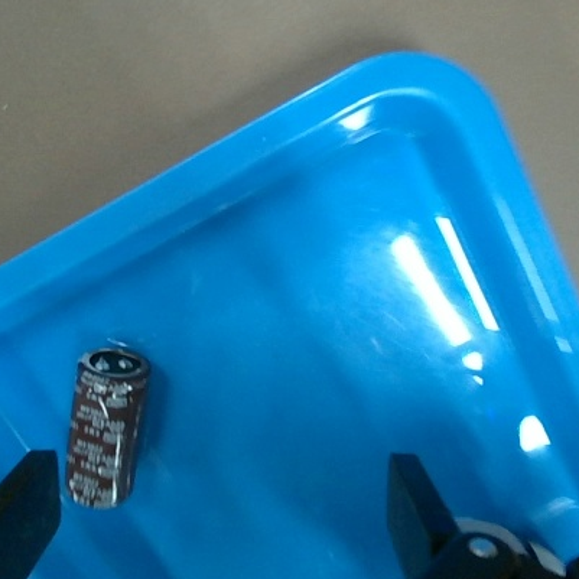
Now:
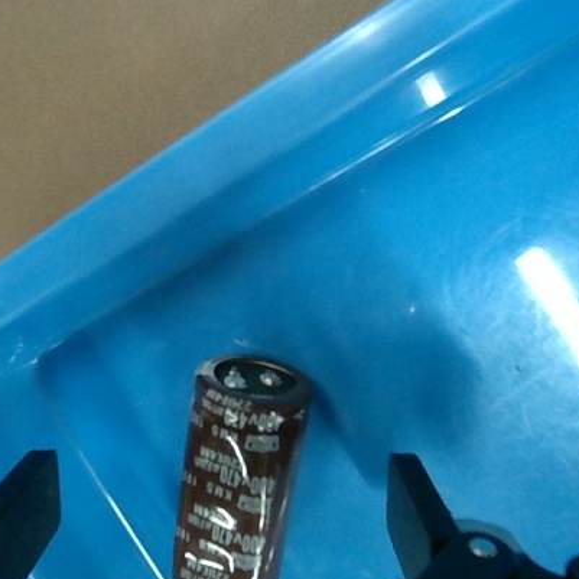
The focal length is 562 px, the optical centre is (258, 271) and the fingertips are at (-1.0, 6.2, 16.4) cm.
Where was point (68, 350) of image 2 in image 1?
out of view
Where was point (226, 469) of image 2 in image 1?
[96, 418]
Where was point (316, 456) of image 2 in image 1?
[156, 408]
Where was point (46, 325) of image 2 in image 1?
out of view
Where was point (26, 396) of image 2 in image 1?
out of view
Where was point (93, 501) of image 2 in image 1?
[6, 438]
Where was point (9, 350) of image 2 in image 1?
out of view
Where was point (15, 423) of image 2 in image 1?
out of view
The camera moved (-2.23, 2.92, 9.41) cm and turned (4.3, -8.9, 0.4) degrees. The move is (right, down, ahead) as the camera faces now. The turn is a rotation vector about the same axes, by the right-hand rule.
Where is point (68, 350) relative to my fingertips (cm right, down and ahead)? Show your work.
In image 1: out of view, so can't triangulate
Depth ≈ 16.3 cm
Right of the camera = (x - centre x) · depth / focal length = (68 - 258) · 16.3 / 562 = -5.5 cm
Down from the camera = (y - centre y) · depth / focal length = (350 - 271) · 16.3 / 562 = 2.3 cm
From the fingertips = (right, down, depth) - fingertips = (-5.5, 2.3, 16.3) - (-1.0, 6.2, 16.4) = (-4.5, -3.9, -0.1) cm
Would the fingertips close on that exact spot? no
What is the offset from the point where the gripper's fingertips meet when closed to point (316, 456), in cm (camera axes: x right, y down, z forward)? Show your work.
In image 1: (156, 408)
Lens distortion: small
Corrected for the turn = (156, 408) rotated by (-4.3, 8.9, -0.4) degrees = (244, 452)
Parallax in x = 244 - 316 = -72 px
Pixels from centre = 244 - 258 = -14 px
Depth = (focal length · move right - pixels from centre · move ahead) / parallax = (562 · (-2.23) - (-14) · 9.41) / (-72) = (-1253.26 - (-131.74)) / (-72) = -1121.52 / (-72) = 15.6 cm
Right of the camera = (x - centre x) · depth / focal length = (316 - 258) · 15.6 / 562 = 1.6 cm
Down from the camera = (y - centre y) · depth / focal length = (456 - 271) · 15.6 / 562 = 5.1 cm
From the fingertips = (right, down, depth) - fingertips = (1.6, 5.1, 15.6) - (-1.0, 6.2, 16.4) = (2.6, -1.1, -0.8) cm
Would the fingertips close on that exact spot? maybe
